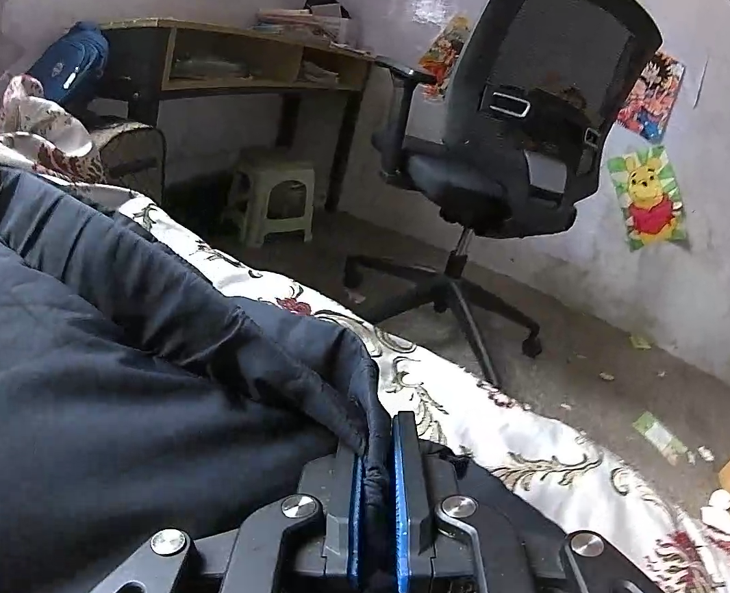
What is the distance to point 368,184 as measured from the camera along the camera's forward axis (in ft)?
5.924

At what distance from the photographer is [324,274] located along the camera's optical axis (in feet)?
4.545

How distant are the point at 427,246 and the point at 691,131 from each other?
4.043 feet

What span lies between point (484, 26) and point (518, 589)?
0.814m

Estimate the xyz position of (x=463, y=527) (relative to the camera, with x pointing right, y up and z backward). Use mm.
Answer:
(18, -42, -67)

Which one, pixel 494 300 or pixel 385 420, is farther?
pixel 494 300

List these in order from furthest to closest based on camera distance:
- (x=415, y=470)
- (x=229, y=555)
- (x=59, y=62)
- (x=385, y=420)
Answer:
(x=59, y=62) > (x=385, y=420) > (x=415, y=470) > (x=229, y=555)

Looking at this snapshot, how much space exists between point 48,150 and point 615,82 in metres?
1.092

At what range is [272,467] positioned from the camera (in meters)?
0.126

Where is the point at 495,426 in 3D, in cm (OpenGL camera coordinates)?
(11.6, -11.5, -34.8)

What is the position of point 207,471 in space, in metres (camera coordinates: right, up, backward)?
(-0.051, -0.056, -0.120)

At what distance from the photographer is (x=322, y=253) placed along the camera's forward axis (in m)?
1.518

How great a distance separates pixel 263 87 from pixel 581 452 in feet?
3.661

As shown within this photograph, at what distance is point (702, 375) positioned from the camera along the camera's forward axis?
140.1 cm

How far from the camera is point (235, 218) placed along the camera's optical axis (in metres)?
1.486

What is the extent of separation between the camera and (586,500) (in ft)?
0.861

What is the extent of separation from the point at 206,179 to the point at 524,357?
131.9cm

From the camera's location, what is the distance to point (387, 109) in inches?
64.40

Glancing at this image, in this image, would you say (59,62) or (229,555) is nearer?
(229,555)

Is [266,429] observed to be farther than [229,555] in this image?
Yes

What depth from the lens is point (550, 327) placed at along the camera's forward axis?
4.703 ft

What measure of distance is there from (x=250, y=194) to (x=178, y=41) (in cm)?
70.1

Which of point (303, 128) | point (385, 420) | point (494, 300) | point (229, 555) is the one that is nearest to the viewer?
point (229, 555)
